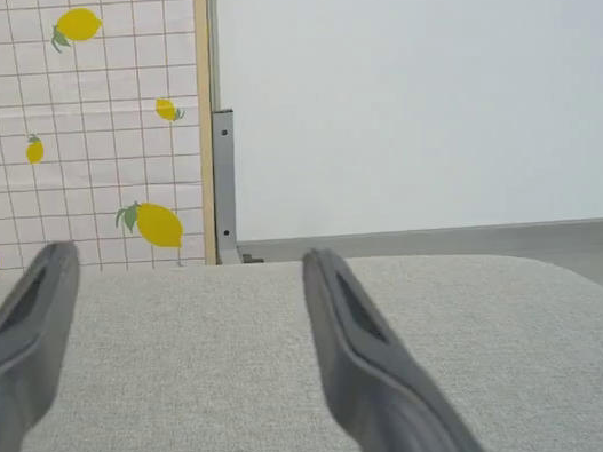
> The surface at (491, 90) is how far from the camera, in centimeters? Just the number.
119.5
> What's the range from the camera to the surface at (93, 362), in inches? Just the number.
13.8
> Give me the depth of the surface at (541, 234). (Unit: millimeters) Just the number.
1364
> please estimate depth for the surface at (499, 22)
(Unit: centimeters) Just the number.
114.5
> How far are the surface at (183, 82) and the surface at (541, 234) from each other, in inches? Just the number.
34.3
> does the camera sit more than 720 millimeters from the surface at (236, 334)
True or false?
False
